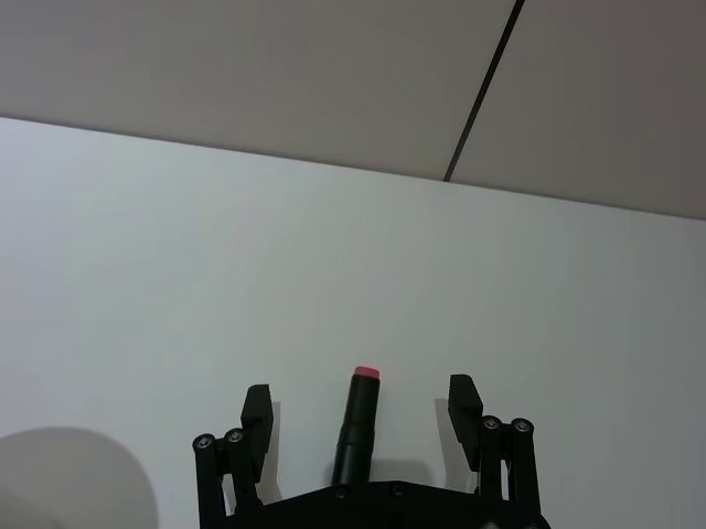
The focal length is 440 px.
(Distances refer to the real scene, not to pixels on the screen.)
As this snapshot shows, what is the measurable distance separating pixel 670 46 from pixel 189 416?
0.381 m

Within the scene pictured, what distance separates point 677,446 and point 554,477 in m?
0.099

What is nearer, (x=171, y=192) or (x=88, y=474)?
(x=88, y=474)

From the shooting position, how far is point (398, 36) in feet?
0.921

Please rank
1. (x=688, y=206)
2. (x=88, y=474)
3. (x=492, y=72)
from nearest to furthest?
1. (x=88, y=474)
2. (x=492, y=72)
3. (x=688, y=206)

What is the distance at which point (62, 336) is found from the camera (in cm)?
25.0

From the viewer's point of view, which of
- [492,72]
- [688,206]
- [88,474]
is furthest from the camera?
[688,206]

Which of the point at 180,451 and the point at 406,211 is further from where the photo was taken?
the point at 406,211

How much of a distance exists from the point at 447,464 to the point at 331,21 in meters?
0.283

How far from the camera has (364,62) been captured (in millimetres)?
294

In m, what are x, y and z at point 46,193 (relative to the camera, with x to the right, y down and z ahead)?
(-0.214, -0.050, 0.298)

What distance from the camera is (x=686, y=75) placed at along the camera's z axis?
0.297 metres

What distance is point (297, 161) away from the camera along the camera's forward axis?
347mm

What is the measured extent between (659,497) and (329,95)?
338 millimetres

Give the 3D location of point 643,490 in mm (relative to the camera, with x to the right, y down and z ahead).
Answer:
(176, 139, 262)

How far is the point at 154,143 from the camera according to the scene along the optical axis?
1.090 ft

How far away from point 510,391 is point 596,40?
236mm

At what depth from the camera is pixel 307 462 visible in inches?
9.56

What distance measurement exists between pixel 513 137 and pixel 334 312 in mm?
194

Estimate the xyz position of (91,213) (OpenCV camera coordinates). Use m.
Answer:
(-0.181, -0.035, 0.295)

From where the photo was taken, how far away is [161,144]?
0.333 meters

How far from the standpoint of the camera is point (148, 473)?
22.3cm
